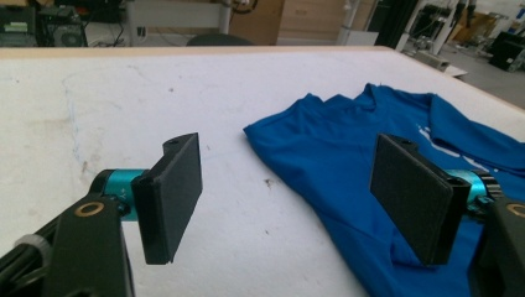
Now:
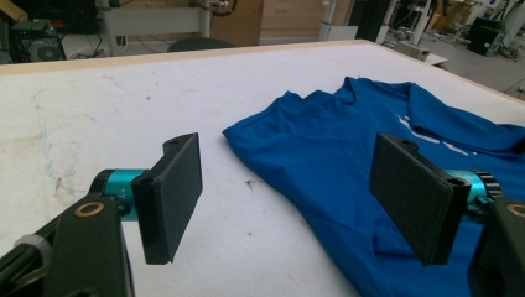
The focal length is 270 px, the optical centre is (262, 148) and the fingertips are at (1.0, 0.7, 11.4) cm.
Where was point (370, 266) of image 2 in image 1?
[387, 274]
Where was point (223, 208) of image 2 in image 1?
[241, 204]
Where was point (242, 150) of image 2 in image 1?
[262, 149]
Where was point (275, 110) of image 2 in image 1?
[296, 111]
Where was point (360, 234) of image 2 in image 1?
[378, 241]
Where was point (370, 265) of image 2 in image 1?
[387, 273]
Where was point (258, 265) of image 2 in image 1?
[274, 263]
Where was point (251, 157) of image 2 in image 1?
[271, 156]
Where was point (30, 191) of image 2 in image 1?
[58, 172]
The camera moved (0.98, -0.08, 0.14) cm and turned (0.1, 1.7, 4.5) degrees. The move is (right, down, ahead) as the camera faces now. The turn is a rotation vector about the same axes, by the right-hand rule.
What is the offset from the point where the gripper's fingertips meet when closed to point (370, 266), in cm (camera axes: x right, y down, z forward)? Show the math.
Same point in image 1: (387, 274)
Lens distortion: small
Corrected for the turn = (387, 274) rotated by (-0.1, -1.7, -4.5) degrees = (387, 263)
Disparity in x = 387 - 370 = 17 px
Pixels from centre = 387 - 262 = 125 px
Depth = (focal length * move right - pixels from centre * move ahead) / disparity = (270 * 0.98 - 125 * 0.14) / 17 = (264.6 - 17.5) / 17 = 247.1 / 17 = 14.5 cm
Right of the camera = (x - centre x) * depth / focal length = (370 - 262) * 14.5 / 270 = 5.8 cm
Down from the camera = (y - centre y) * depth / focal length = (266 - 148) * 14.5 / 270 = 6.3 cm
From the fingertips = (right, down, depth) - fingertips = (5.8, 6.3, 14.5) - (1.0, 0.7, 11.4) = (4.8, 5.6, 3.1) cm
Is that point where the fingertips would close? no
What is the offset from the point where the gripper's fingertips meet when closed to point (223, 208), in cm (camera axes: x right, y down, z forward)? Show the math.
Same point in image 1: (241, 204)
Lens distortion: small
Corrected for the turn = (241, 204) rotated by (-0.1, -1.7, -4.5) degrees = (237, 206)
Disparity in x = 237 - 223 = 14 px
Pixels from centre = 237 - 262 = -25 px
Depth = (focal length * move right - pixels from centre * move ahead) / disparity = (270 * 0.98 - (-25) * 0.14) / 14 = (264.6 - (-3.5)) / 14 = 268.1 / 14 = 19.2 cm
Right of the camera = (x - centre x) * depth / focal length = (223 - 262) * 19.2 / 270 = -2.8 cm
Down from the camera = (y - centre y) * depth / focal length = (208 - 148) * 19.2 / 270 = 4.3 cm
From the fingertips = (right, down, depth) - fingertips = (-2.8, 4.3, 19.2) - (1.0, 0.7, 11.4) = (-3.8, 3.6, 7.8) cm
Is that point where the fingertips would close? no
